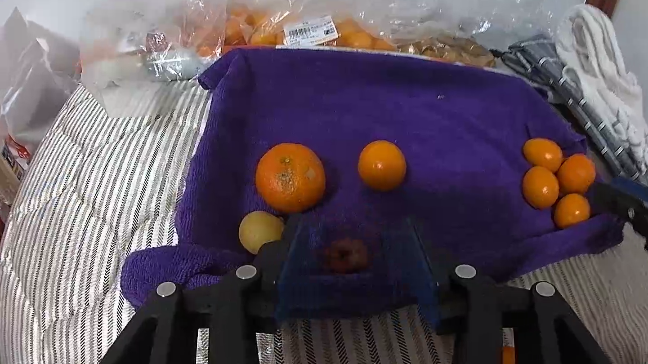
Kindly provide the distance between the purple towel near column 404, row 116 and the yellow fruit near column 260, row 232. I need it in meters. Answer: 0.167 m
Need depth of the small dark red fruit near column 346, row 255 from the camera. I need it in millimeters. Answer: 133 mm
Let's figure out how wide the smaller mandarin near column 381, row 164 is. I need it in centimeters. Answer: 3.1 cm
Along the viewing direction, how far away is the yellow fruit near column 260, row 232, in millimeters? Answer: 127 mm
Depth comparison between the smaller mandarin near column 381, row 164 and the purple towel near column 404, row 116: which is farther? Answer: The purple towel
